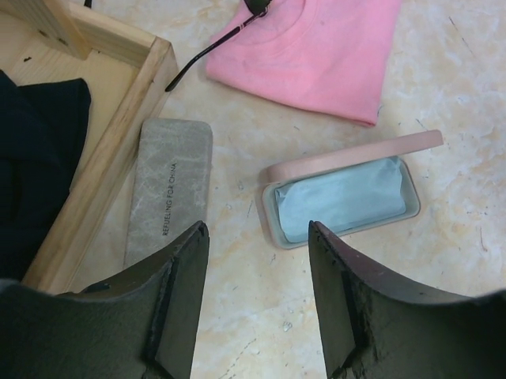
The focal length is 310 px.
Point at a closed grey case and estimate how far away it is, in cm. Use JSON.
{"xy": [169, 189], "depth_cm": 28.1}
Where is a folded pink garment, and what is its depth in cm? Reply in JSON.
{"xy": [316, 48], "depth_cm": 34.3}
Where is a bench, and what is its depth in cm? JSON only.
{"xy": [458, 118], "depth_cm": 36.8}
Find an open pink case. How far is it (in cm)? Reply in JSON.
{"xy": [356, 156], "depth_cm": 25.2}
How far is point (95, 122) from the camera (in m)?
0.315
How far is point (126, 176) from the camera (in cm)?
30.9
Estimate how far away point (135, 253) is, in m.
0.265
